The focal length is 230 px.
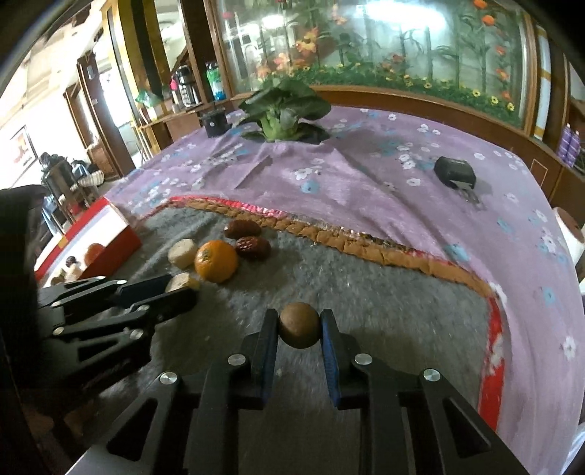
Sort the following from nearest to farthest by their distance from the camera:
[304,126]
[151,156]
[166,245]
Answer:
[166,245] → [304,126] → [151,156]

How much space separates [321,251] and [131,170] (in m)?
4.09

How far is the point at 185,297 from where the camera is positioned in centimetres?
14.6

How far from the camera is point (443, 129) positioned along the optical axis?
356 millimetres

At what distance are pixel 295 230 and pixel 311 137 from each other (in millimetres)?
231

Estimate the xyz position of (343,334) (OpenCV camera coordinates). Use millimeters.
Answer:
(21, 33, 94)

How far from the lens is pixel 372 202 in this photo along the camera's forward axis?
0.661 feet

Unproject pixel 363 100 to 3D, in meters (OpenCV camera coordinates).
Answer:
(0.345, -0.807, 0.890)

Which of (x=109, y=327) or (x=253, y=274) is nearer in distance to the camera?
(x=109, y=327)

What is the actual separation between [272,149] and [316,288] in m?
0.25

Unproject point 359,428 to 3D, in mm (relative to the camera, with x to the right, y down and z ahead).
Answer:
(35, 92, 95)

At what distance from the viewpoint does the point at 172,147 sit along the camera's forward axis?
1.549ft

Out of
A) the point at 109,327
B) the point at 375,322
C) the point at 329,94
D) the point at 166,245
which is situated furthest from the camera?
the point at 329,94

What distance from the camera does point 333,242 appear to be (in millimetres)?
175

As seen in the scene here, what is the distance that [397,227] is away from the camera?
181 millimetres

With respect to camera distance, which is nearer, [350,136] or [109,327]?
[109,327]

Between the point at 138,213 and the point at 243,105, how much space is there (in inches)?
9.91

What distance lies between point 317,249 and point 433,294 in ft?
0.31

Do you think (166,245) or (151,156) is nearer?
(166,245)

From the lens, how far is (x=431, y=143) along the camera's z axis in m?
0.31

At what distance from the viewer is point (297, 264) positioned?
171 mm

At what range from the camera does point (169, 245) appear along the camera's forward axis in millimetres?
203

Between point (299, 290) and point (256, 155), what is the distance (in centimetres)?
25.9
